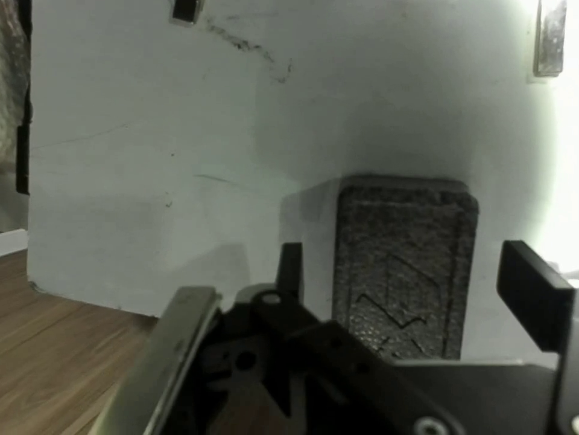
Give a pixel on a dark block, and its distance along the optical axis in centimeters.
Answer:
[403, 241], 15.7 centimeters

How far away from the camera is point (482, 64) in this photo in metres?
0.165

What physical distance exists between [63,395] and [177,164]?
487mm

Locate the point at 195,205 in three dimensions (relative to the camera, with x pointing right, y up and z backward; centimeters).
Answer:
(-4.2, 0.6, -20.3)

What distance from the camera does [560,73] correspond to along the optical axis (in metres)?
0.159

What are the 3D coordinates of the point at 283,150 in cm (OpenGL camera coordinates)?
(-0.2, 2.9, -18.9)

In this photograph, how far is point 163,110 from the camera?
19.9cm

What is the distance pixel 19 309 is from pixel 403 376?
84.0 centimetres

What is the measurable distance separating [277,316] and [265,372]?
0.068 ft

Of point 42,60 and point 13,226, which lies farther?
point 13,226

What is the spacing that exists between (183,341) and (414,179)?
0.111 m

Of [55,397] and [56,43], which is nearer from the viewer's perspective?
[56,43]

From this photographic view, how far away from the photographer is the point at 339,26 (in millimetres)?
176

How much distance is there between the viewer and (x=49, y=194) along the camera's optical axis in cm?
22.0

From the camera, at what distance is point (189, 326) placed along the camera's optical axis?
4.13 inches

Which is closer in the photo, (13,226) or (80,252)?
(80,252)

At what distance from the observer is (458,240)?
15.1 centimetres

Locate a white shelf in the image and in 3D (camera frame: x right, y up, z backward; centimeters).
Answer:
[121,223], at (-7.7, -0.3, -21.2)

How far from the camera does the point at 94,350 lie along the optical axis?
672 mm
